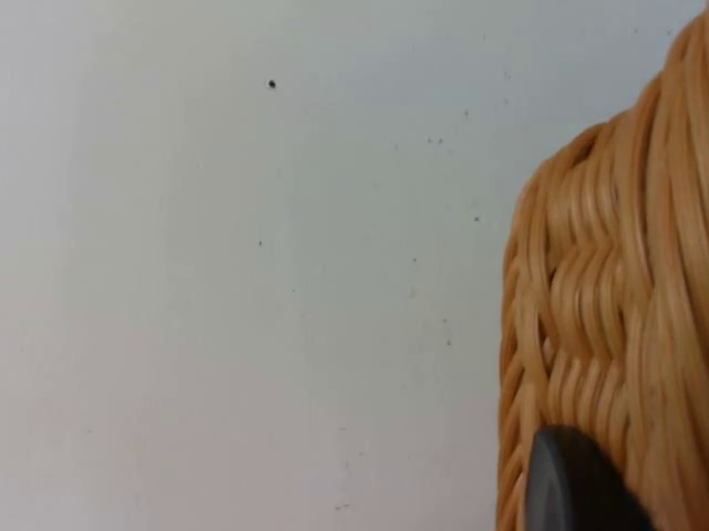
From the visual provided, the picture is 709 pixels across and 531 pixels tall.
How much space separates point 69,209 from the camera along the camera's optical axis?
205 mm

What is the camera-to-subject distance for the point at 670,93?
9.5cm

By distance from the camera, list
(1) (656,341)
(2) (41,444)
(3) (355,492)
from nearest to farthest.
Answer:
1. (1) (656,341)
2. (2) (41,444)
3. (3) (355,492)

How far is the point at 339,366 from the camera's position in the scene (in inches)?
9.29

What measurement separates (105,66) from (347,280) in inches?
4.12

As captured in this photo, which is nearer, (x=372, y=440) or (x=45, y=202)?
(x=45, y=202)

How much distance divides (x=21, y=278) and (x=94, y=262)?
0.020m

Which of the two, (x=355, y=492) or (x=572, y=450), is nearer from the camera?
(x=572, y=450)

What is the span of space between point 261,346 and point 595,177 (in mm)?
140

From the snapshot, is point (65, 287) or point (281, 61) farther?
point (281, 61)

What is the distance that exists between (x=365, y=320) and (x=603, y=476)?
0.149 metres

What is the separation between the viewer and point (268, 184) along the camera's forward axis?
23.4 centimetres

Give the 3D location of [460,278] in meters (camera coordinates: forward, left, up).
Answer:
(0.262, -0.039, 0.000)

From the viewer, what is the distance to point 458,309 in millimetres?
260

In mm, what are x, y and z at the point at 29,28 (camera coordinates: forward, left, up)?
(207, 100, 76)

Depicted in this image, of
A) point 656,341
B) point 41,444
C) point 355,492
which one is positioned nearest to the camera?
point 656,341

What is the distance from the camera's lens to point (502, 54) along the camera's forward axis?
0.289m

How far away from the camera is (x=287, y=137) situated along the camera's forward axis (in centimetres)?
24.0

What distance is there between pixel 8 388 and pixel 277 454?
0.082m

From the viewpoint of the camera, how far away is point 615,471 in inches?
3.90

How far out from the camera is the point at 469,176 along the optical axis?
0.890 ft

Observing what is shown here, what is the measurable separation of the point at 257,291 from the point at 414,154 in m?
0.084

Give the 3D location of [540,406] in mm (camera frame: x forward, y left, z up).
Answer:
(119, -32, -23)
